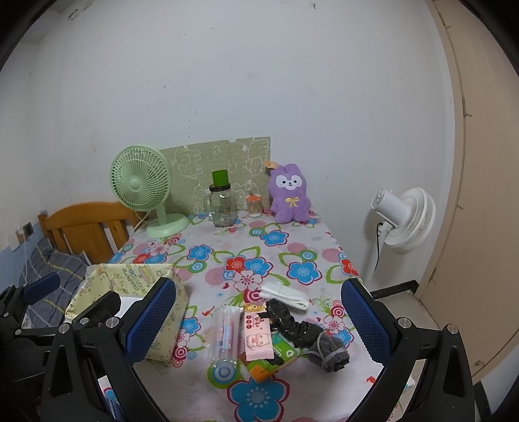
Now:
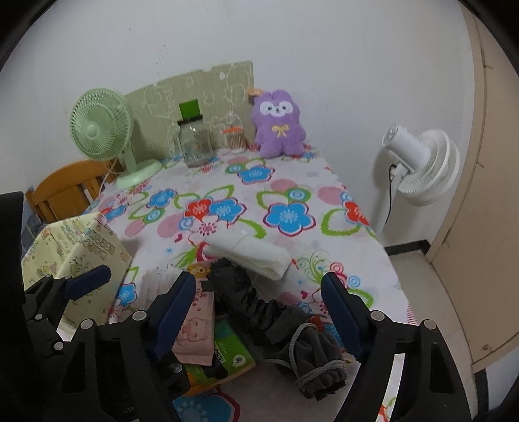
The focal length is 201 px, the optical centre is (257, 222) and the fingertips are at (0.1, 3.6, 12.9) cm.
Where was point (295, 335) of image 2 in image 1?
[318, 337]
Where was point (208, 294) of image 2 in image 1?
[265, 319]
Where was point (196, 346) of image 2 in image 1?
[263, 348]
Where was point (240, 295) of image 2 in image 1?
[286, 318]
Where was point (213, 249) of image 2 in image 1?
[265, 293]
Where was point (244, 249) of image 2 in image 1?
[284, 293]
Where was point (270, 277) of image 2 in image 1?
[301, 308]
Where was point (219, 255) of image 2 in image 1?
[270, 297]
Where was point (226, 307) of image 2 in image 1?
[279, 325]
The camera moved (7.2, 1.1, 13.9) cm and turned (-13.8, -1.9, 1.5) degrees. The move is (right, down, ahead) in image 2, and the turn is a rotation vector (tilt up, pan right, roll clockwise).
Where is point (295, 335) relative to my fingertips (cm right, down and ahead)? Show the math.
Same point in image 1: (318, 337)
Lens distortion: too large to triangulate
Estimated depth ≈ 14.1 cm
Right of the camera ≈ 3.0 cm
Down from the camera ≈ 9.1 cm
Offset = (right, down, depth) − fingertips = (3.0, 9.1, 14.1) − (0.1, 3.6, 12.9) = (2.9, 5.5, 1.2) cm
Would closing now pinch that exact spot? no
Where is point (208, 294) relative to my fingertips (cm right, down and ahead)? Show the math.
Same point in image 1: (265, 319)
Lens distortion: small
Without the rotation = (265, 319) rotated by (13.8, 1.9, -1.5) degrees = (273, 264)
Parallax in x = 273 − 208 = 65 px
Pixels from centre = 273 − 257 = 16 px
Depth = (focal length × move right − pixels from centre × move ahead) / parallax = (201 × 7.2 − 16 × 13.9) / 65 = (1447.2 − 222.4) / 65 = 1224.8 / 65 = 18.8 cm
Right of the camera ≈ -5.0 cm
Down from the camera ≈ 7.3 cm
Offset = (right, down, depth) − fingertips = (-5.0, 7.3, 18.8) − (0.1, 3.6, 12.9) = (-5.1, 3.7, 5.9) cm
Would closing now pinch that exact spot? no
